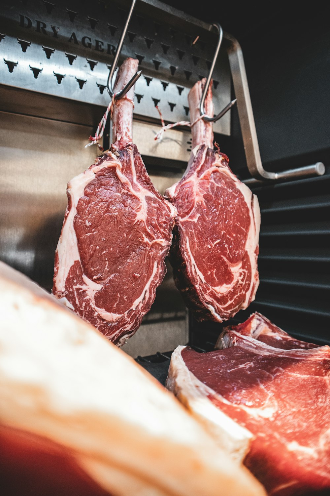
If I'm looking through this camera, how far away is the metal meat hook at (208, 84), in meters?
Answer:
0.608
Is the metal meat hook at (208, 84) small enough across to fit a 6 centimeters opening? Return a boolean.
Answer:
True
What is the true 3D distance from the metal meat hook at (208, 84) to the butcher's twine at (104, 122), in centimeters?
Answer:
15.0
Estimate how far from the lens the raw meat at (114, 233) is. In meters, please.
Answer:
0.513
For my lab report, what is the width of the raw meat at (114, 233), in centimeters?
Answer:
12.0
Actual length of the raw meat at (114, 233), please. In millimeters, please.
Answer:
303
